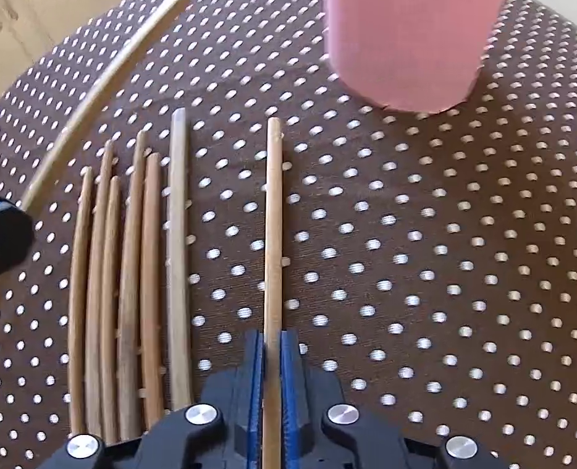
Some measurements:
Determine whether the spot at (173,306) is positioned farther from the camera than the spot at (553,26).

no

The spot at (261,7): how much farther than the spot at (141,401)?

approximately 0.079 m

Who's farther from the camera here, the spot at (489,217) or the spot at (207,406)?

the spot at (489,217)

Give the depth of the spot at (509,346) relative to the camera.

approximately 0.116 m

